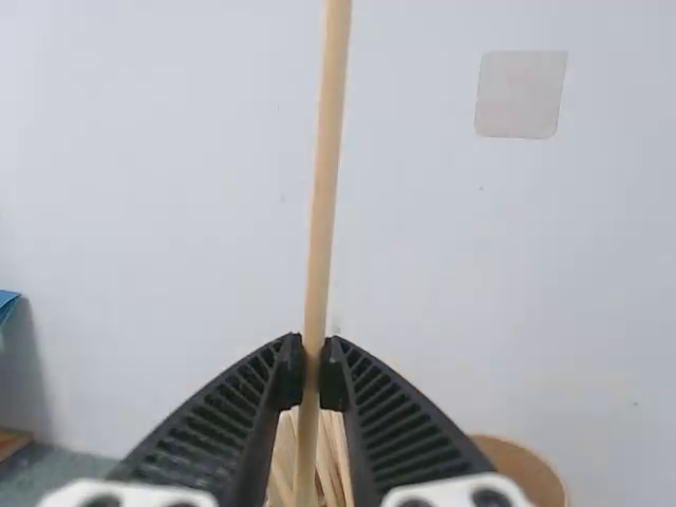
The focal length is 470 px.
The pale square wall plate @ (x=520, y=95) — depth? 13.1 in
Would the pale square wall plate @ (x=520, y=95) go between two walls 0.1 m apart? yes
